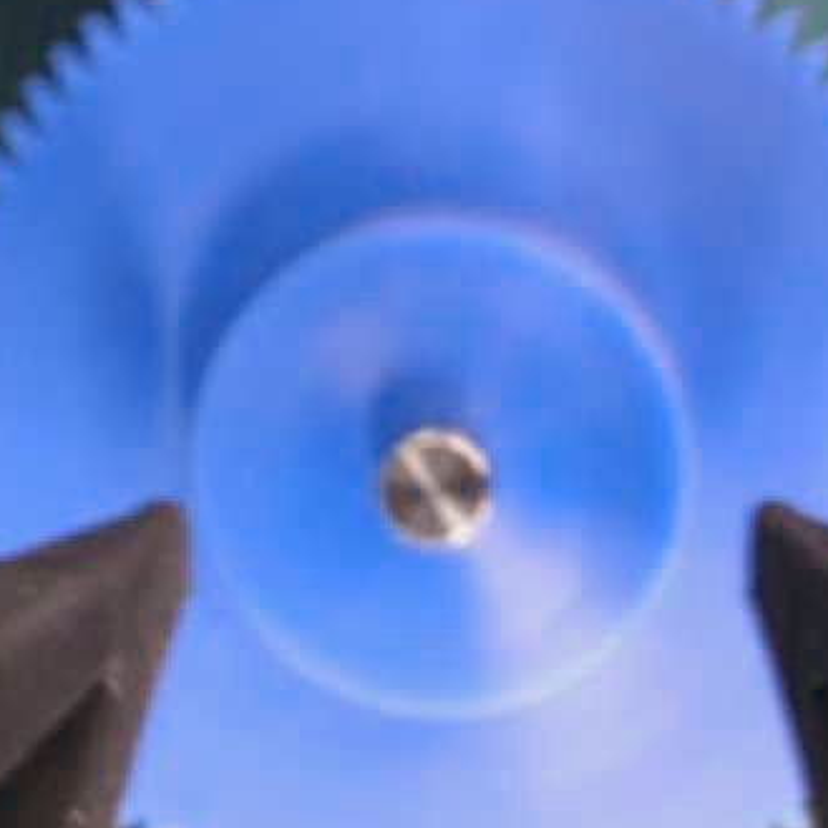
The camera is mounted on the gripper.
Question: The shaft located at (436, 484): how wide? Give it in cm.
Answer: 1.1 centimetres

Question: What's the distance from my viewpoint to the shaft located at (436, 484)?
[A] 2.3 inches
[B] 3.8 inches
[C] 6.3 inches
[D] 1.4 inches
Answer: [C]

